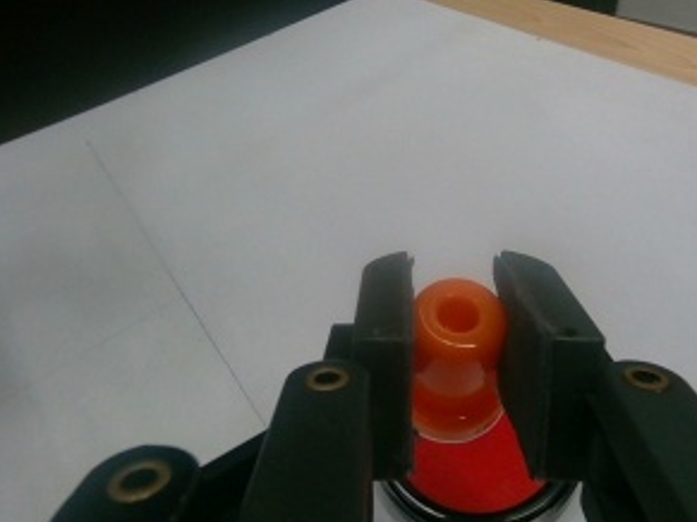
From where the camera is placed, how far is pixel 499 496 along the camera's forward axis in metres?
0.146

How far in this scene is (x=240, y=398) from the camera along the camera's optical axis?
20.7 cm

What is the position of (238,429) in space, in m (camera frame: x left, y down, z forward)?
(0.040, 0.063, 0.197)

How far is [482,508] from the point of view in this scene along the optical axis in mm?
145

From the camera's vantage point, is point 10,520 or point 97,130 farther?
point 97,130

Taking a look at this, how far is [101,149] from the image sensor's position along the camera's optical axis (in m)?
0.375

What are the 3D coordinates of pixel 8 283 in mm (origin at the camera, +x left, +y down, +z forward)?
(175, 12, 290)

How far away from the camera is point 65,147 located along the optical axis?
387mm

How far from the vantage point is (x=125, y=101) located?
1.382 feet

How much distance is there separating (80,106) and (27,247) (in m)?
0.185

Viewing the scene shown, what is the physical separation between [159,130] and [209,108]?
37 mm

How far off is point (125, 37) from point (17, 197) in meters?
0.172

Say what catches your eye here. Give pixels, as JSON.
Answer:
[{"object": "orange knob", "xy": [456, 324]}]

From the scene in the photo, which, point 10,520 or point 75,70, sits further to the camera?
point 75,70

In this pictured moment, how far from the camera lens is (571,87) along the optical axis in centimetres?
31.1

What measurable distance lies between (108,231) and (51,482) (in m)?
0.145

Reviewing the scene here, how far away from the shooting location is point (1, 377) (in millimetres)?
245

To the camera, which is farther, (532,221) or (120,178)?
(120,178)
